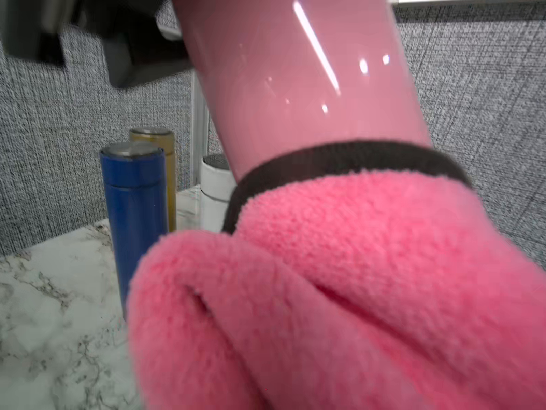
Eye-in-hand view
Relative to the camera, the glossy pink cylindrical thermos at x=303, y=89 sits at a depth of 2.6 inches.
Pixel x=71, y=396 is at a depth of 8.8 inches.
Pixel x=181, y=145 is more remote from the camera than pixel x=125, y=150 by 17.9 inches.
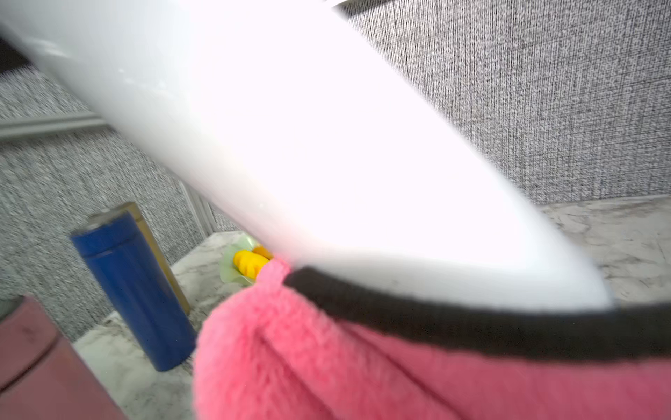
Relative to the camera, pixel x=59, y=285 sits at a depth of 19.1 inches.
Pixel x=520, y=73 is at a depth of 17.1 inches.
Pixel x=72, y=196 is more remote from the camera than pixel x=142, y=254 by 8.1 inches.
